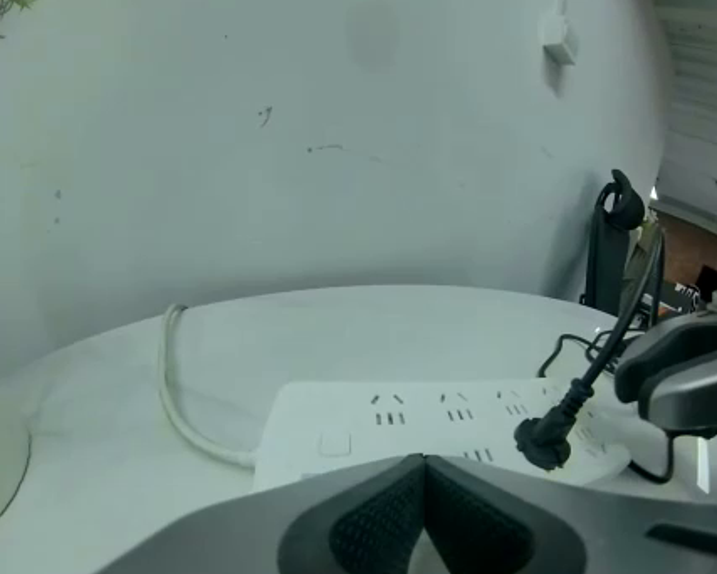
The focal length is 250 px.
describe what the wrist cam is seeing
A white power strip with a white cord lies on a white surface against a scuffed pale wall, with a black plug on it. The gripper's own fingers are at the bottom edge, and part of another grey and black gripper-like device shows on the right. Dark cables and some clutter are behind it.
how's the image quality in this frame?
It's a bit soft and hazy with a cool tint, but the main objects are still easy to make out.
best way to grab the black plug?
By its body, not the cable
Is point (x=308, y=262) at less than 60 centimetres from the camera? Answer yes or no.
Yes
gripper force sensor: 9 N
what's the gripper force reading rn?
The gripper force sensor reads 9 N.
